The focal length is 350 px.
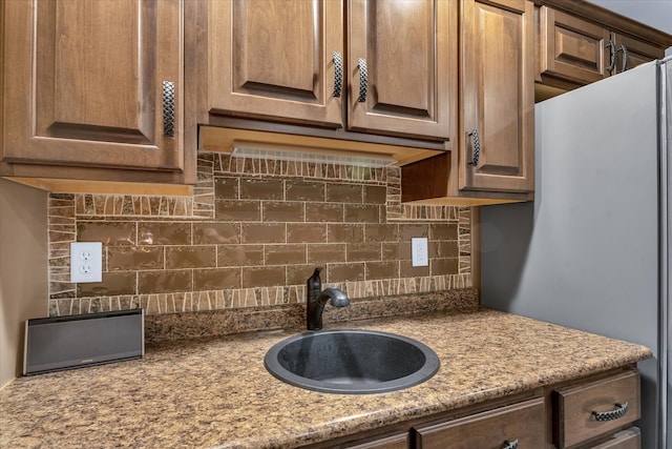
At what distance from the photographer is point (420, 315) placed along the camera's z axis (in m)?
1.51

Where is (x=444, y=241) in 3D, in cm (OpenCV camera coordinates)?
(50, 8, 164)

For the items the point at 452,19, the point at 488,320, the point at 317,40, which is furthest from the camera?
the point at 488,320

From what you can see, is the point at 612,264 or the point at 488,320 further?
the point at 488,320

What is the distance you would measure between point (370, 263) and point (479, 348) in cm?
55

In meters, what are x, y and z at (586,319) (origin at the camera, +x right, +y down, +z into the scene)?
(0.89, 0.34, 1.27)

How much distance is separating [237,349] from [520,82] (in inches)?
54.7

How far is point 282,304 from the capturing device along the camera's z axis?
134cm

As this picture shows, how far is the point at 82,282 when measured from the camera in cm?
109

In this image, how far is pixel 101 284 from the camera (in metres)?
1.11

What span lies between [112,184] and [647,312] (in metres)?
1.62

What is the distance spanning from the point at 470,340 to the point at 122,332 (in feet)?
3.52

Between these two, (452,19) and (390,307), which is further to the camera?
(390,307)

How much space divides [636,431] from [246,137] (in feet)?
4.92

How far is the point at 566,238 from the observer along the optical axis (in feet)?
4.34

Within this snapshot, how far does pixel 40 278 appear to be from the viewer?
1.01 metres

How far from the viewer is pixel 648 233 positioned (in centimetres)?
110

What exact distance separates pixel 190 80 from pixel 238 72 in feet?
0.41

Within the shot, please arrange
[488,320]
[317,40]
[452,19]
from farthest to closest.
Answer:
[488,320]
[452,19]
[317,40]

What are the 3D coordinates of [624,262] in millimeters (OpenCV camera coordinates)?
(941, 123, 1158)

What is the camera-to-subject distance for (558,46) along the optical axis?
1452 millimetres

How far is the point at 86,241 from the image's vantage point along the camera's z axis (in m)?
1.10

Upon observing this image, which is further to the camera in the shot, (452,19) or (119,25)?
(452,19)
